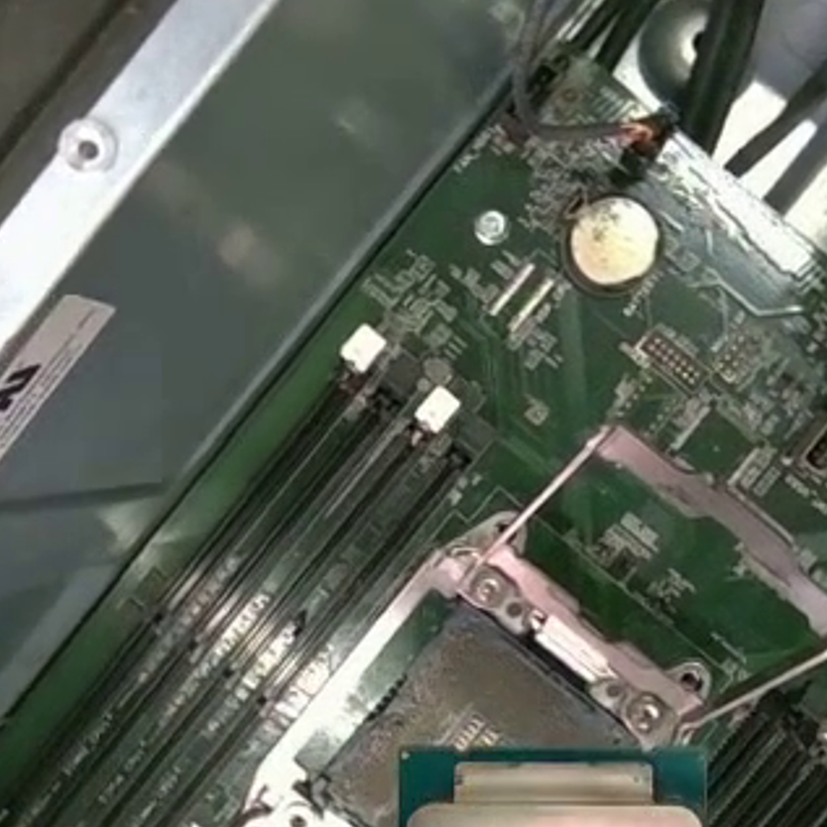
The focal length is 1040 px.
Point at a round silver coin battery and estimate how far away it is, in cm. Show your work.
Pixel: (616, 246)
Edge pixels: (613, 196), (613, 293)
Span in pixels = 293 - 196 = 97 px
True span ≈ 2.2 cm
Depth = focal length * true span / span in pixels = 1040 * 2.2 / 97 = 23.6 cm
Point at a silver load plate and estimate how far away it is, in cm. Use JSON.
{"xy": [695, 559], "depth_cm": 24.4}
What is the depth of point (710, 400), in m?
0.242
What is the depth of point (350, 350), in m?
0.222
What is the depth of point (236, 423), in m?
0.242
